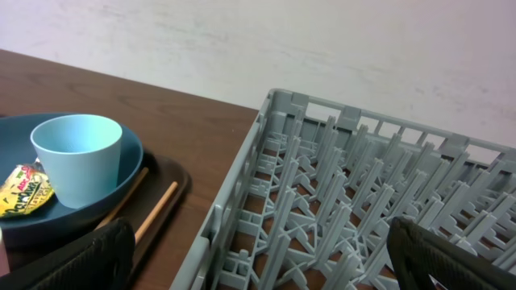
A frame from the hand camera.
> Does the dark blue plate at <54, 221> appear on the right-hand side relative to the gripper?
No.
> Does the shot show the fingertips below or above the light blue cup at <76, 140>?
Below.
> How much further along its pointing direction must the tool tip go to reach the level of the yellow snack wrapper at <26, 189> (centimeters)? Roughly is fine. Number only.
15
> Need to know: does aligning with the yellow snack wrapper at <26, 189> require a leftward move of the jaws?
Yes.
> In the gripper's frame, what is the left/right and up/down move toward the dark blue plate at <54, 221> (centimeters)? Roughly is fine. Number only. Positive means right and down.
-17, 8
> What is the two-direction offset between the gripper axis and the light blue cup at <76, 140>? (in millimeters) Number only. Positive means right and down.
-197, 43
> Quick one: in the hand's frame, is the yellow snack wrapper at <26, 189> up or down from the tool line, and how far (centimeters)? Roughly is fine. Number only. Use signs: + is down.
9
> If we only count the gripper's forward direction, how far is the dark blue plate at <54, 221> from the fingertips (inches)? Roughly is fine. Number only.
4
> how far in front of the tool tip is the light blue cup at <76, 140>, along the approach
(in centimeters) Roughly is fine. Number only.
19
